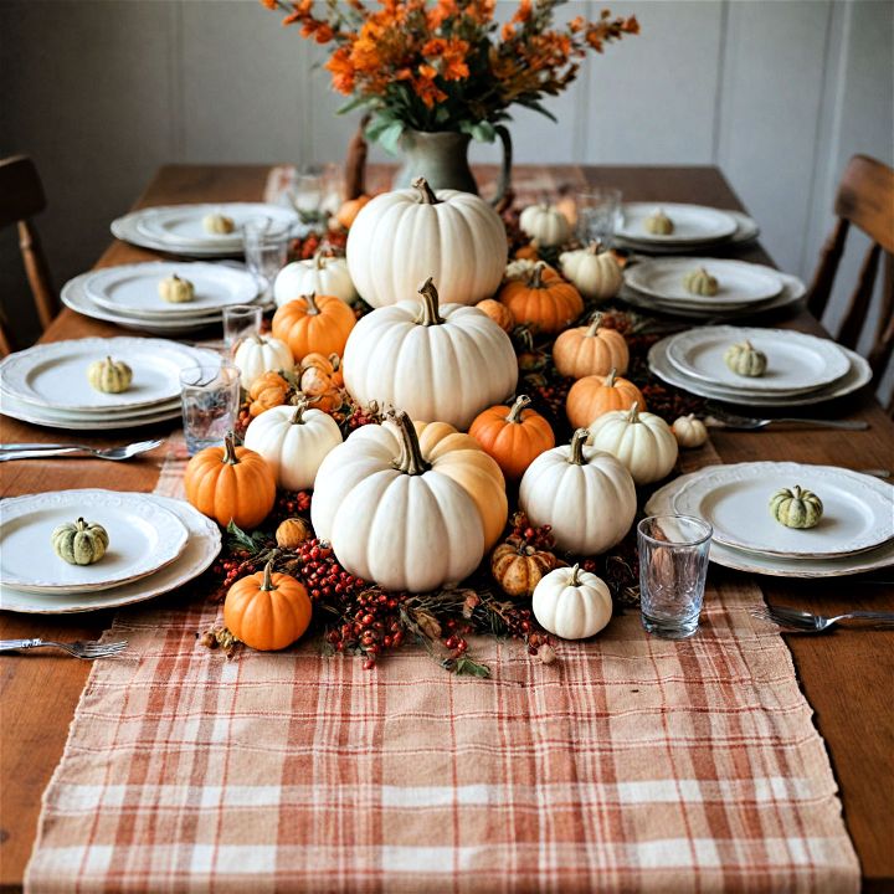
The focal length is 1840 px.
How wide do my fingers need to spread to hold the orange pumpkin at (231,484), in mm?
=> approx. 86 mm
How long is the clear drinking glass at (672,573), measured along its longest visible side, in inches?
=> approx. 4.1 in
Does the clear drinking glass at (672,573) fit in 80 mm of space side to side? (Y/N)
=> Y
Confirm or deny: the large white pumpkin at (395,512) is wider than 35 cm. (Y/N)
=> N
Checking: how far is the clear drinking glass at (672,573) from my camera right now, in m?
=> approx. 1.543 m
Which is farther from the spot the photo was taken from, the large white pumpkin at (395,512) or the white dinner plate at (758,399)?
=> the white dinner plate
